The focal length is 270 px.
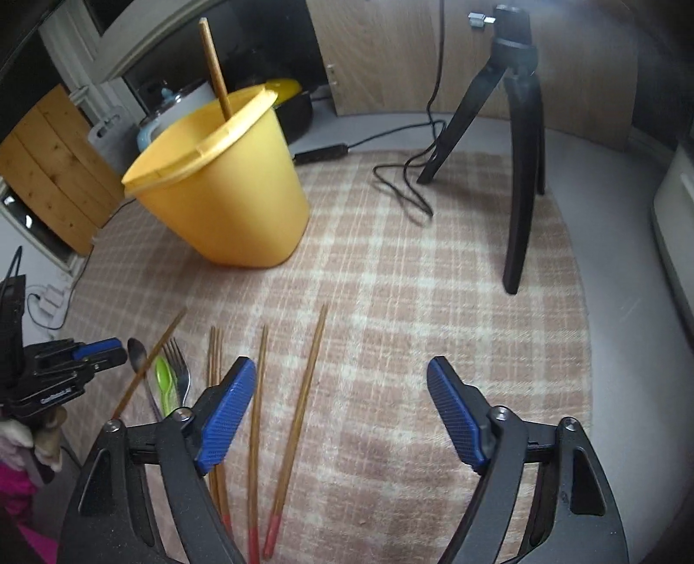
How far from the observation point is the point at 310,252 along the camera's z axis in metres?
0.25

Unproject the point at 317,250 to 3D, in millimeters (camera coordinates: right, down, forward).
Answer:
(-24, -36, 249)

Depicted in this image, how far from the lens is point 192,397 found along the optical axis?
20.5 cm

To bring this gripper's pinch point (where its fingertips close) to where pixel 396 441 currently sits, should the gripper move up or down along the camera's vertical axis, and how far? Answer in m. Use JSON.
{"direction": "down", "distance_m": 0.066}

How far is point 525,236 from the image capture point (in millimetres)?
153

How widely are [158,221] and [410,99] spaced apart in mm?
462

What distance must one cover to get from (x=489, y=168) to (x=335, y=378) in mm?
275

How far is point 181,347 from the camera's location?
0.23 meters

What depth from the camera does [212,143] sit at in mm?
130

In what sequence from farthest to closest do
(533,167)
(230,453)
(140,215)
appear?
(140,215) > (230,453) > (533,167)

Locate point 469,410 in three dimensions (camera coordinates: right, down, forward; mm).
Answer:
(41, 39, 73)

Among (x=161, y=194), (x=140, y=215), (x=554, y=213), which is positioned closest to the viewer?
(x=161, y=194)

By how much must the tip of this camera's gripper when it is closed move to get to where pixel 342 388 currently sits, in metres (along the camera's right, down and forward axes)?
(-0.001, 0.035, 0.054)

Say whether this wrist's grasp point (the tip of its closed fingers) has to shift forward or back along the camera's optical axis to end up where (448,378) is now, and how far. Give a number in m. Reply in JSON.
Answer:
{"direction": "back", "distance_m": 0.037}

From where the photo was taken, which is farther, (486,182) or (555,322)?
(486,182)

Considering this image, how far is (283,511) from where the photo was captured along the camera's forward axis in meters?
0.14

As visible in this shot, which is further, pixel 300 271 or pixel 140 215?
pixel 140 215

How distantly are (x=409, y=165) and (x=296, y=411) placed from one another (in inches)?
10.88

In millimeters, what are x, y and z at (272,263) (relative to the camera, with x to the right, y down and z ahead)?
(-66, -24, 244)

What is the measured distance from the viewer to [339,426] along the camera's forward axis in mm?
170

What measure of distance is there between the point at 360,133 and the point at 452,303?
0.29m

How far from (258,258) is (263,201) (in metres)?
0.06

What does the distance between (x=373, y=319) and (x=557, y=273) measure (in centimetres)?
17.1

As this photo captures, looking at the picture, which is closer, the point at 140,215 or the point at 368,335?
the point at 368,335

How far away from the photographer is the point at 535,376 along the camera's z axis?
0.15 m

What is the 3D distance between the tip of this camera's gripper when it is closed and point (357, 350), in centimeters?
6.7

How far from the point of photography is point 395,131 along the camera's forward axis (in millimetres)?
329
